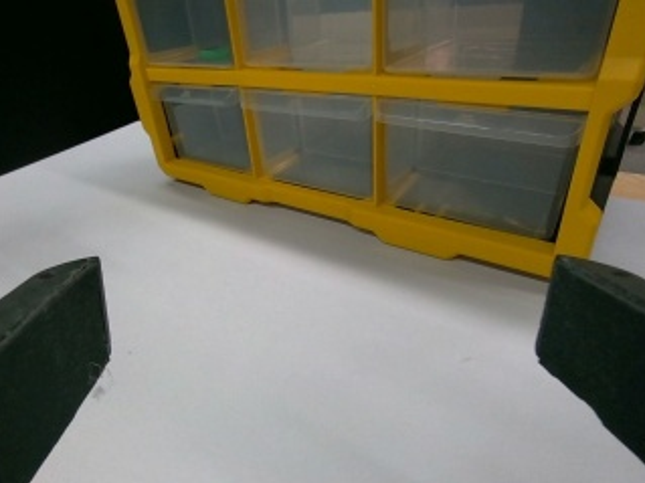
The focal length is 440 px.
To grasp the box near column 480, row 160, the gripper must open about 11.0 centimeters.
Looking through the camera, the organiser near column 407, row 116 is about 27.1 centimeters away.
